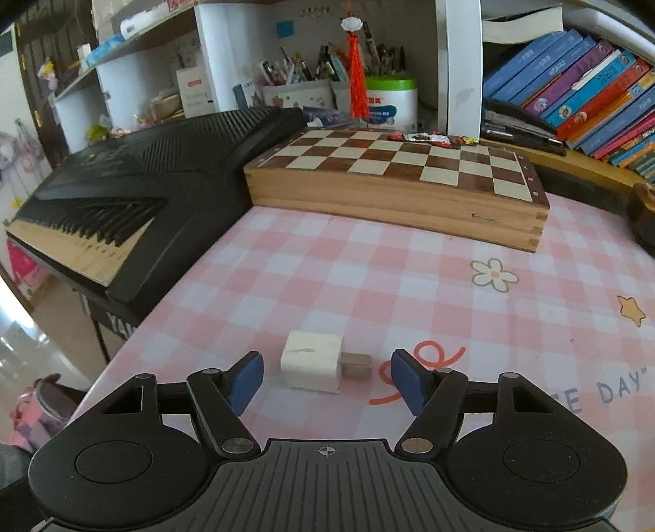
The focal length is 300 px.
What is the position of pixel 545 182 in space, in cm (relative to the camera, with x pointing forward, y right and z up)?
(32.0, 29.0, 13.5)

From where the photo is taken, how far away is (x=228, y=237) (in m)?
0.283

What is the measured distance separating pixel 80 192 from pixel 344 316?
1.863 ft

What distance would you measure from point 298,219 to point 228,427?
0.247 m

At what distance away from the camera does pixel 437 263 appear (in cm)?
22.7

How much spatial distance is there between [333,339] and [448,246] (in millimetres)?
141

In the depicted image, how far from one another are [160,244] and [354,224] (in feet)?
0.600

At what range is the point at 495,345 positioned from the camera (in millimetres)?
168

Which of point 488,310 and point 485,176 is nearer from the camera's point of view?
point 488,310

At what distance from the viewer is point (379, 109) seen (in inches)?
15.10

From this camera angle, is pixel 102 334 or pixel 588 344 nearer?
pixel 588 344

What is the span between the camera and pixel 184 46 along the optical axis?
1.980ft

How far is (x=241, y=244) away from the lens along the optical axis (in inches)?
10.68

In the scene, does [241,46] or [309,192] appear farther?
[241,46]

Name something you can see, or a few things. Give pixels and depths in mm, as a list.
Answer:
- white charger [313,362]: 149 mm
- counter [368,278]: 223 mm

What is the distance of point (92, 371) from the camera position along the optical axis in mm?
1016

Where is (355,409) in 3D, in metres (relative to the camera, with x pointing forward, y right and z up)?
(0.152, 0.014, -0.067)

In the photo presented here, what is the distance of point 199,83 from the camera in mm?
482
